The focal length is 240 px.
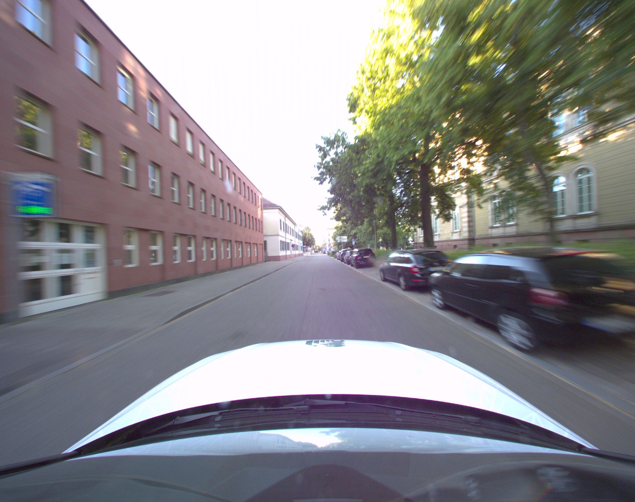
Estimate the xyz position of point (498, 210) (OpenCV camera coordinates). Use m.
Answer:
(5.17, -1.12, 6.97)

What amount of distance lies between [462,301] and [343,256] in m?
25.3

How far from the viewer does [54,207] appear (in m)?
5.45

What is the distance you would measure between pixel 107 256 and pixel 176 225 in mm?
4234

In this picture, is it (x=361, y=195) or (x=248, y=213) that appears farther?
(x=248, y=213)

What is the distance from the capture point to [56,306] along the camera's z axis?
21.5 feet

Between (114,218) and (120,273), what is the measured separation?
1.94 metres

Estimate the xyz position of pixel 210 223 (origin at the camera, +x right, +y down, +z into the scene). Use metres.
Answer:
(-7.51, -1.76, 16.07)

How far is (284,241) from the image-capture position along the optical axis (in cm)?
4272

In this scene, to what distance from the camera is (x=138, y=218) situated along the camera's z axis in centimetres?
948

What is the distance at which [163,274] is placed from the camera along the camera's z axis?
11027 mm

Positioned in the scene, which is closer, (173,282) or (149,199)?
(149,199)

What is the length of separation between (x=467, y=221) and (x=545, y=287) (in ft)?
96.8

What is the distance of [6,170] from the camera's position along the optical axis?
5.37 metres

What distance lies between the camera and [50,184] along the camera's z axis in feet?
17.7

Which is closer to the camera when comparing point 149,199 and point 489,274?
point 489,274

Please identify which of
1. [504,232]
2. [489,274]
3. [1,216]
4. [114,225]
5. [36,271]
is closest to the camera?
[489,274]

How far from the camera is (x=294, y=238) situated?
196 ft

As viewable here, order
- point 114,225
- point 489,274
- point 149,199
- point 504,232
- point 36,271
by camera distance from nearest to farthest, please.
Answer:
point 489,274
point 36,271
point 114,225
point 149,199
point 504,232

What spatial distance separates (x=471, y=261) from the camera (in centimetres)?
478

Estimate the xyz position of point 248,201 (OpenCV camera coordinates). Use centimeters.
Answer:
(-788, -505, 2545)

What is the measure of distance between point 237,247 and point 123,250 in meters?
13.0

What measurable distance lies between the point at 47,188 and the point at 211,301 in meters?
4.72
